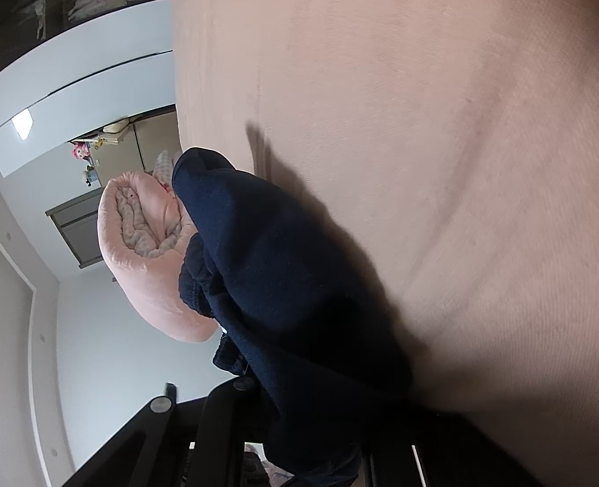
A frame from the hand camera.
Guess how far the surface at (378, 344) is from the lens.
Around 6.8 centimetres.

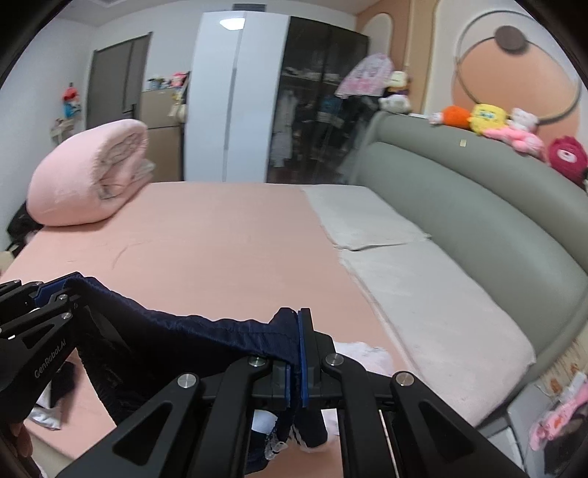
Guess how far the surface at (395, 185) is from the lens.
Around 111.6 centimetres.

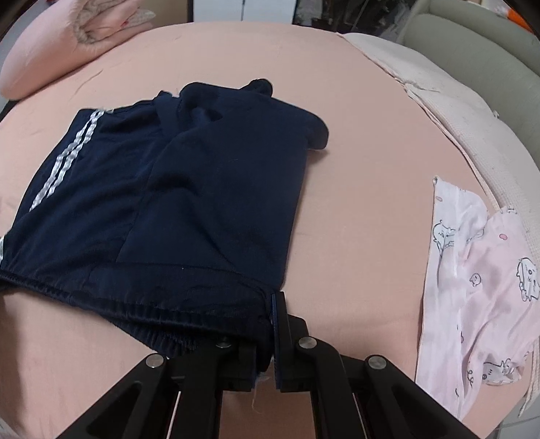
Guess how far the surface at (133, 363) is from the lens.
Around 9.1 centimetres.

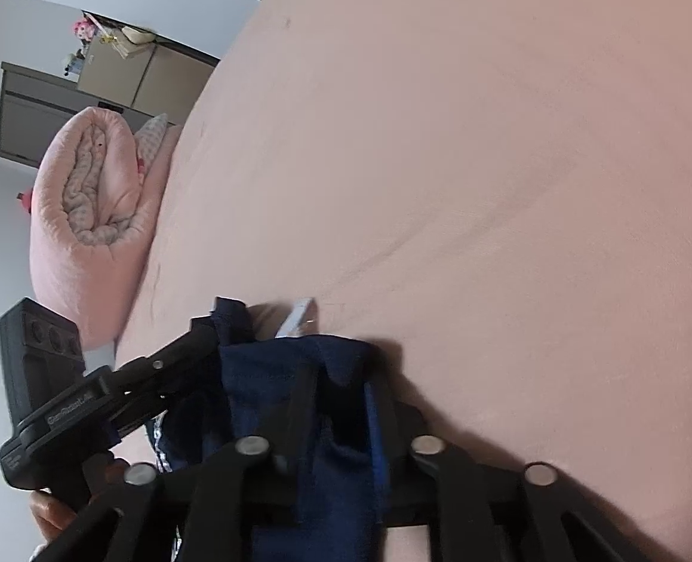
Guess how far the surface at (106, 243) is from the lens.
Around 80.3 centimetres.

